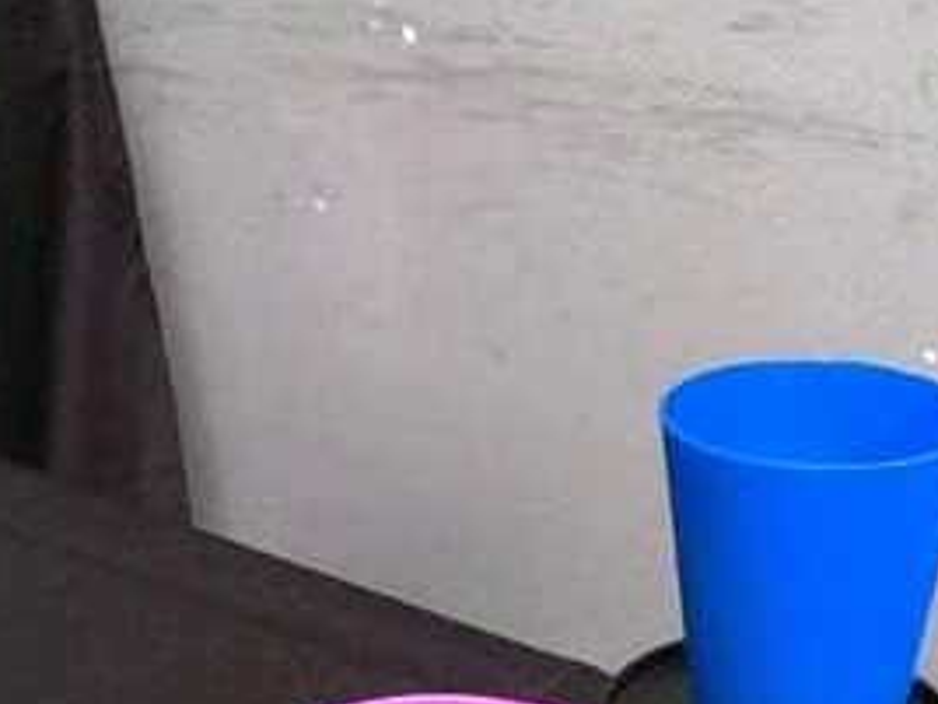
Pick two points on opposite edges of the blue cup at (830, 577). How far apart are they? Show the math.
Actual span ≈ 5.0 cm
Edge pixels: (680, 577), (936, 577)
Span in the image = 936 - 680 = 256 px
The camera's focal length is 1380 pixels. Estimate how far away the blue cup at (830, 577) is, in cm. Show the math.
Distance from the camera = focal length * actual span / span in the image = 1380 * 5.0 / 256 = 27.0 cm
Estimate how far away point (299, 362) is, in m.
0.99
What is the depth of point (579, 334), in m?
0.81
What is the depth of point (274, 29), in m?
0.89
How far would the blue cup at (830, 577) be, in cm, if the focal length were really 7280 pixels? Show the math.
Distance from the camera = focal length * actual span / span in the image = 7280 * 5.0 / 256 = 142.2 cm
